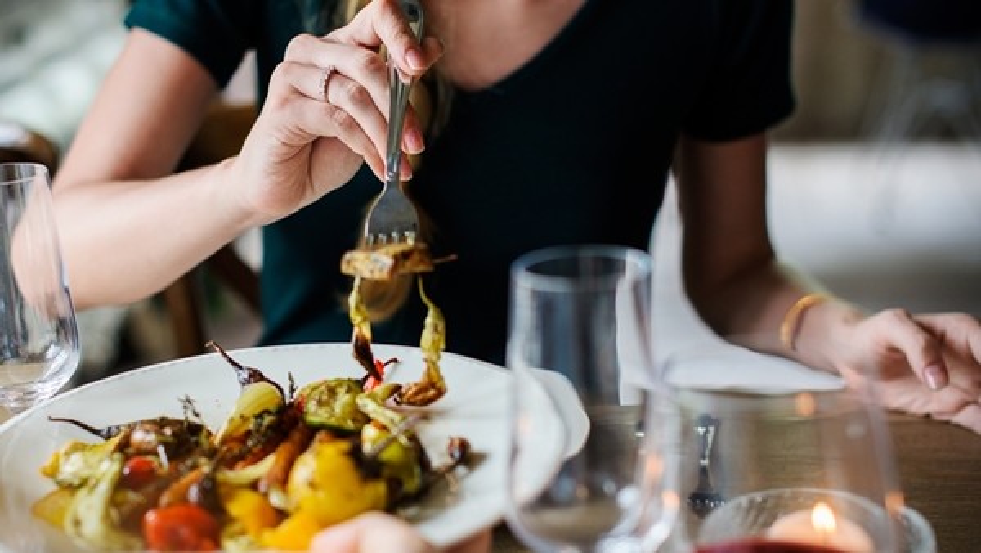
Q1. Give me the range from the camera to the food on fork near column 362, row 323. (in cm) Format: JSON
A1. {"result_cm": 160.1}

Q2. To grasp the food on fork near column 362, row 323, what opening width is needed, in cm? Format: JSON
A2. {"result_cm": 6.5}

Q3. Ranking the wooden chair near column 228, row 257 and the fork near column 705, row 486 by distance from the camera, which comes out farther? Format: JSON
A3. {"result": "wooden chair"}

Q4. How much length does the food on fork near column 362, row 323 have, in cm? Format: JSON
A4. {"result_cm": 12.6}

